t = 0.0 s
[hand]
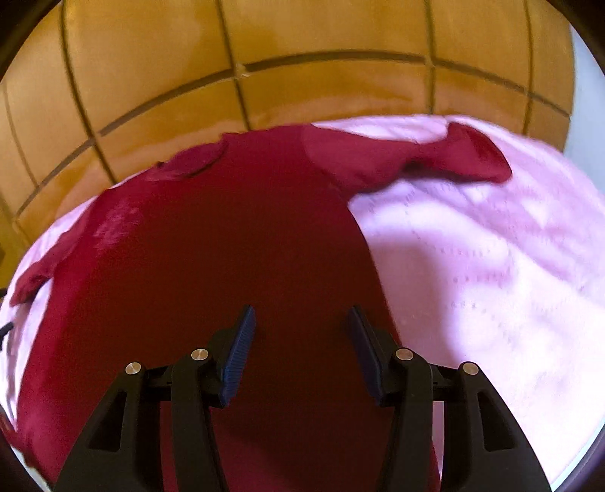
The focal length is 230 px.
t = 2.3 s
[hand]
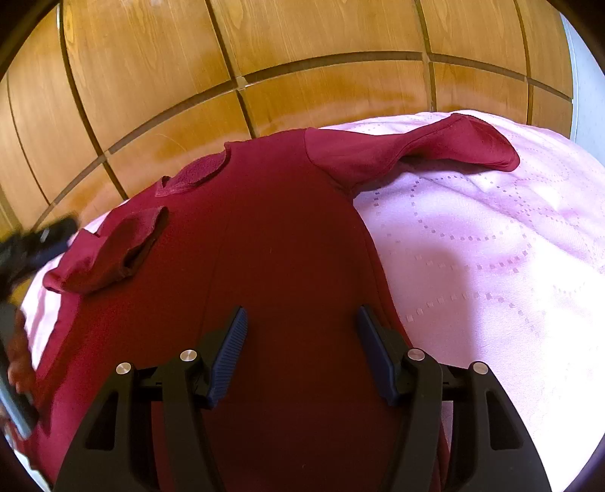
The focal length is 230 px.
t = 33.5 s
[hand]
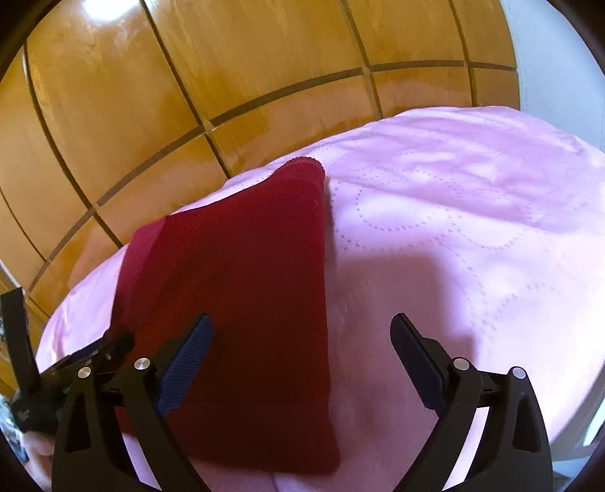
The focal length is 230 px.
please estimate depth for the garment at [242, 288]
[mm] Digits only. 158
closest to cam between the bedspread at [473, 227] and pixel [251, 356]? pixel [251, 356]
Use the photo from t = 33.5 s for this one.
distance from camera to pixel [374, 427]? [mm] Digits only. 102
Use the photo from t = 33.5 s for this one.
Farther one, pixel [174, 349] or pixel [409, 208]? pixel [409, 208]
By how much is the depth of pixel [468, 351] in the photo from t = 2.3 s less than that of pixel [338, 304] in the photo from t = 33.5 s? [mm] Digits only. 92
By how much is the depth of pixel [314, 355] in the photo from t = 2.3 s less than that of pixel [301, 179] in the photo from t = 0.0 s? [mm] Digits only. 102
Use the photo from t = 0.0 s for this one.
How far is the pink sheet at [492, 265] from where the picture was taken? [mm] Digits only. 121
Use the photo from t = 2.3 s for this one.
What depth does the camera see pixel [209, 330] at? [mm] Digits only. 117
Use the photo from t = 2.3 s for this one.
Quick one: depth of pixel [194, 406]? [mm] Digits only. 51
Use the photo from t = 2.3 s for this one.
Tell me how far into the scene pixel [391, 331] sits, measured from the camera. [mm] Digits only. 85
